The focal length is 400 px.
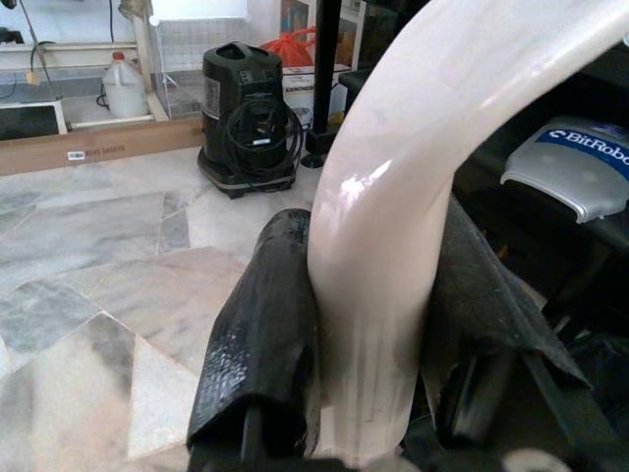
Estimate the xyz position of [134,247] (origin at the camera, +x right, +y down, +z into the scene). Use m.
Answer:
(-0.496, 0.060, 1.052)

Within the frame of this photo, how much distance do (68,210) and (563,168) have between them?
1231 mm

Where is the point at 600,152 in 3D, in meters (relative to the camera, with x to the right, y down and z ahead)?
(0.447, -0.114, 0.624)

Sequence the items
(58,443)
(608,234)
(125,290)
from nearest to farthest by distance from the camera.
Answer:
(608,234) < (58,443) < (125,290)

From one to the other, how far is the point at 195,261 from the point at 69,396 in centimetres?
40.5

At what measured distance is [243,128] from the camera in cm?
111.6

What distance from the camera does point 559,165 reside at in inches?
24.03

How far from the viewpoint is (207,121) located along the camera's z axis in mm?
1220

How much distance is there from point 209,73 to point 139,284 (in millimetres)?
626

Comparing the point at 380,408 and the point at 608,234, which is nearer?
the point at 380,408

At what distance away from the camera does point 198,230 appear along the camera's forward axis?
3.711ft

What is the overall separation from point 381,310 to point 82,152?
150.4cm

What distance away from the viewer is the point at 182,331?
87.4 cm

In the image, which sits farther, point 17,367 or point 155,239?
point 155,239

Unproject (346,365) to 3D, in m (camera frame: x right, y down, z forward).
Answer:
(0.005, 0.025, 0.069)

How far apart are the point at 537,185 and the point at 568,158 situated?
0.08 metres

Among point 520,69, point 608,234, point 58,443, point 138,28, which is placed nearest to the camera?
point 520,69

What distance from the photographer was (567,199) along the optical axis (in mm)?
579

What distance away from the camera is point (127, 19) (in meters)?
1.50

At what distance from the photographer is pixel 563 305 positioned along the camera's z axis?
2.389 feet

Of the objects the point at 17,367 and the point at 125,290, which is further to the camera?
the point at 125,290

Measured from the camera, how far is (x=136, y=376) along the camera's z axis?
0.79 m

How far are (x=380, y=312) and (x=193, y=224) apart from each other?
1.15 meters
